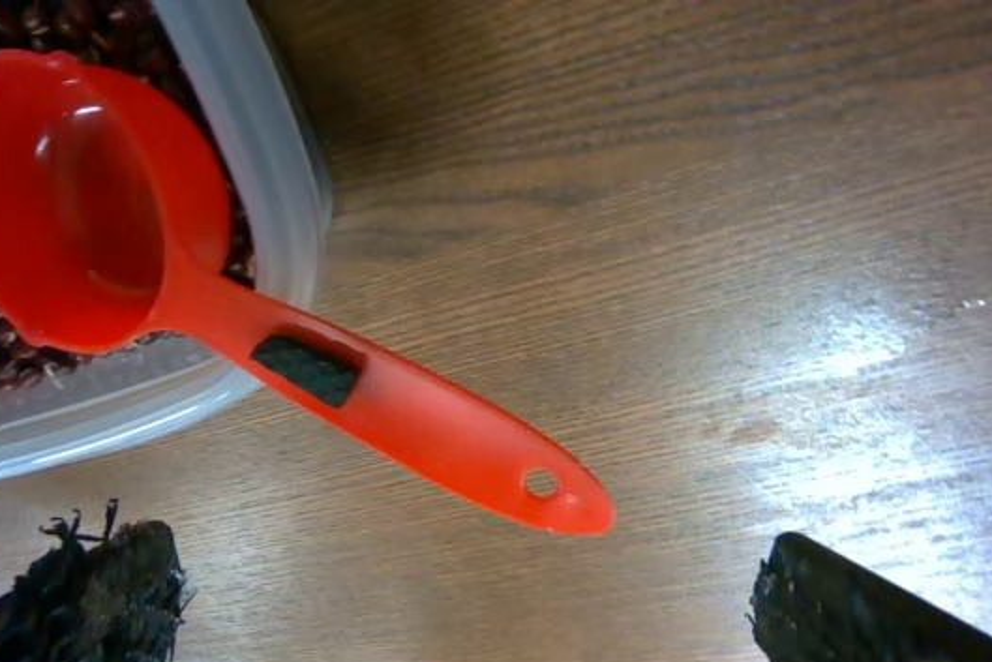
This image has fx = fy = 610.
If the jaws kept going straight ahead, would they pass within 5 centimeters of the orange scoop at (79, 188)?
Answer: No.
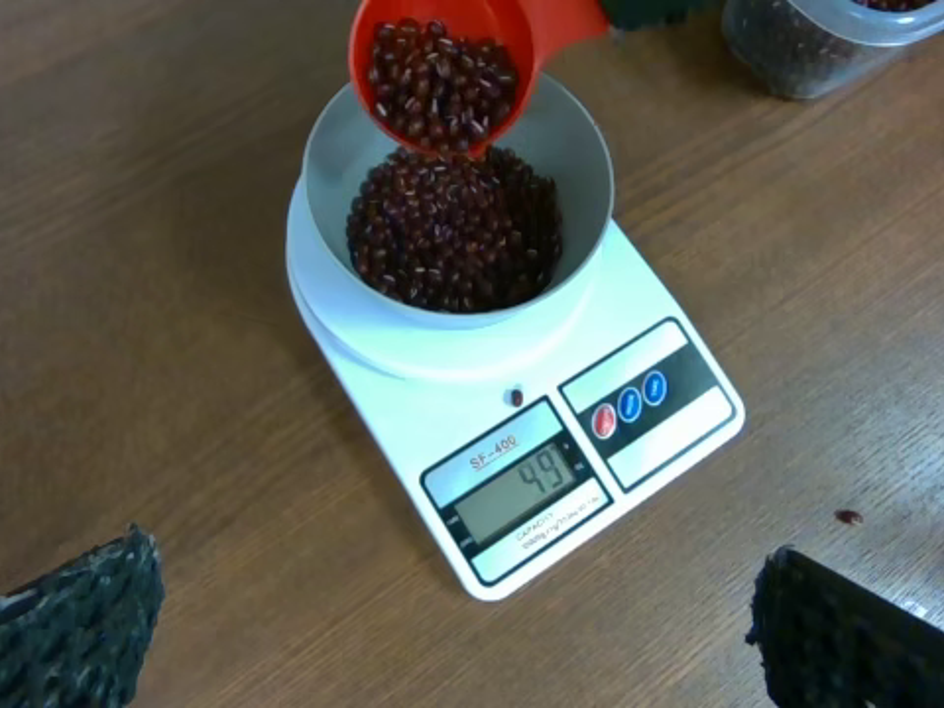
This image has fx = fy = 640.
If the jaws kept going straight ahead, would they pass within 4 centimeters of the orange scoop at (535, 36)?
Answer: No.
